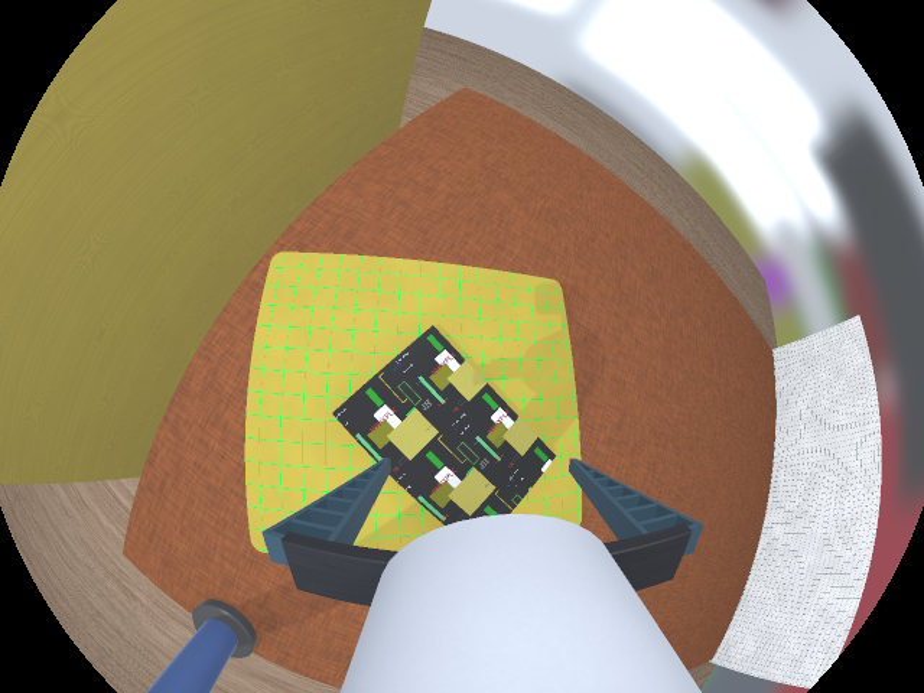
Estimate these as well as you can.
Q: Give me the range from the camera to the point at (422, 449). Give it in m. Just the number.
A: 0.318
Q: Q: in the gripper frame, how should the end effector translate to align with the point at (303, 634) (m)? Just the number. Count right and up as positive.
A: -0.206, -0.293
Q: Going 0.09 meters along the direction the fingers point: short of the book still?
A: Yes.
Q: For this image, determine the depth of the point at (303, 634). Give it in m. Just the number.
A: 0.217
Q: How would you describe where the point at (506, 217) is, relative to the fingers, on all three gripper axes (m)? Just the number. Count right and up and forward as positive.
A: +0.061, +0.275, +0.332
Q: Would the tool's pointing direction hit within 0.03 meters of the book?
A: No.
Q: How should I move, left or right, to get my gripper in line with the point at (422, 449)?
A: left
